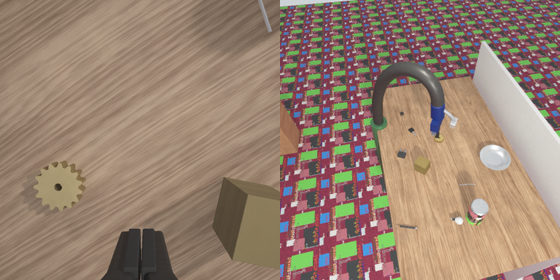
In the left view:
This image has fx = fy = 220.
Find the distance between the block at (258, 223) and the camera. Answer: Its depth is about 18.3 cm.
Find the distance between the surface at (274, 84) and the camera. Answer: Its depth is about 23.1 cm.
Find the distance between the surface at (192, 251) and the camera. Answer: Its depth is about 24.9 cm.
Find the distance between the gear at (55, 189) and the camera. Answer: Its depth is about 23.4 cm.
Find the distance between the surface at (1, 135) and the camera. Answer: Its depth is about 24.7 cm.
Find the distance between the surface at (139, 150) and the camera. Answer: Its depth is about 24.2 cm.
